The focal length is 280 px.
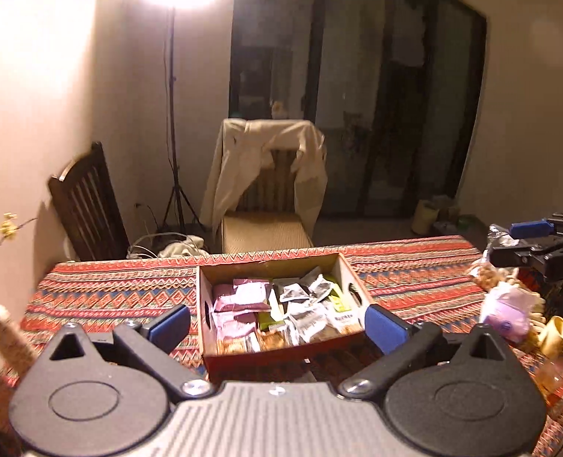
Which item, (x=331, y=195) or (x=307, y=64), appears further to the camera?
(x=331, y=195)

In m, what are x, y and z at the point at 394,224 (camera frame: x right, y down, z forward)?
(1.047, -0.045, 2.410)

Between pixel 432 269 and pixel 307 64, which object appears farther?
pixel 307 64

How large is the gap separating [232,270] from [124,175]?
1.018m

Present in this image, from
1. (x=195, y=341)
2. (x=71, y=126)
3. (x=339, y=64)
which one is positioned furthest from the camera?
(x=339, y=64)

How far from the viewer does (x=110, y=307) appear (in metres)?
0.504

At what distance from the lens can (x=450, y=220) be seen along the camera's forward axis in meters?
2.167

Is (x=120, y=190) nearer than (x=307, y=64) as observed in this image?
Yes

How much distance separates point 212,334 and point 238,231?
0.765 meters

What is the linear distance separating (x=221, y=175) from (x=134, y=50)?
0.907 m

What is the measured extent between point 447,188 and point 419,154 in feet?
1.968

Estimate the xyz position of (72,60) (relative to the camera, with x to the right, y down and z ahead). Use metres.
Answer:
(-0.694, -0.575, 0.591)

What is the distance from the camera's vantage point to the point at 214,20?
1311 mm

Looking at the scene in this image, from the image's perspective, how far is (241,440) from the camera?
1.60 inches

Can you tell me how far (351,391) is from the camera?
0.186 ft

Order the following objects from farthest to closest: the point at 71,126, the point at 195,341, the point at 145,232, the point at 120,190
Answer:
the point at 145,232, the point at 120,190, the point at 71,126, the point at 195,341

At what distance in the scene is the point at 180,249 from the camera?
109.5cm

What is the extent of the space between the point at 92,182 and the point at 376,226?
7.044 feet

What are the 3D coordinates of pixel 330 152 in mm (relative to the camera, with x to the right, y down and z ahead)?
(384, -600, 2093)

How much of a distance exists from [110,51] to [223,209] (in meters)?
0.953

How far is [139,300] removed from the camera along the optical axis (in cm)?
53.7

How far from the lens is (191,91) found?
1.469m

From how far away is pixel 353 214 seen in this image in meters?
2.423
